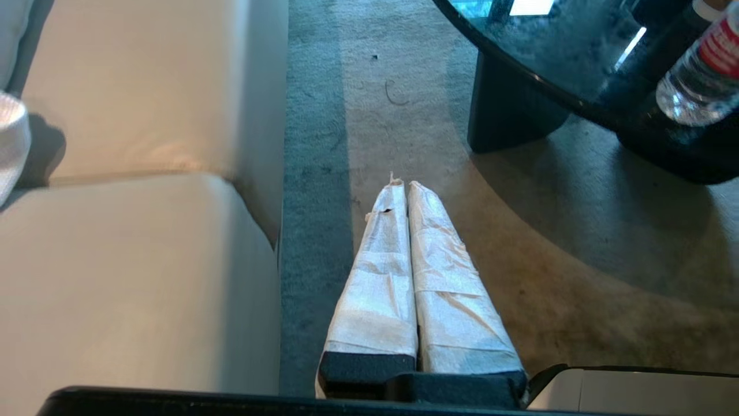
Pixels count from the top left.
What's the range from the camera to point (372, 127) (millimeters)? Digits only.
Answer:
982
Next, the distance between point (105, 346) and point (260, 308). In millimeters, please. Digits only.
Answer:
176
Compared with point (260, 308), is point (385, 39) farther from the camera?
Answer:
Yes
What distance separates point (303, 358) from the camera (millimeters)? Digits only.
Answer:
706
